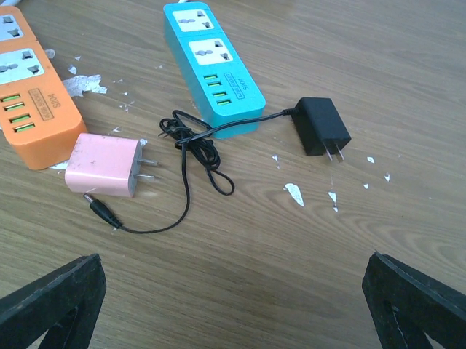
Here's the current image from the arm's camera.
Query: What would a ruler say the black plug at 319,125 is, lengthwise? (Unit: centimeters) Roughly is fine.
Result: About 6 cm.
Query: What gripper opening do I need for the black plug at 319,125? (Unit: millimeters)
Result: It's about 39 mm across.
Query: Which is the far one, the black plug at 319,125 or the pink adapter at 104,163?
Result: The black plug is deeper.
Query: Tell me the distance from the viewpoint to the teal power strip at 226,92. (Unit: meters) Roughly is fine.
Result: The depth is 0.24 m.
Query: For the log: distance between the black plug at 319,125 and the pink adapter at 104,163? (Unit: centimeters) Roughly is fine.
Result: Roughly 17 cm.
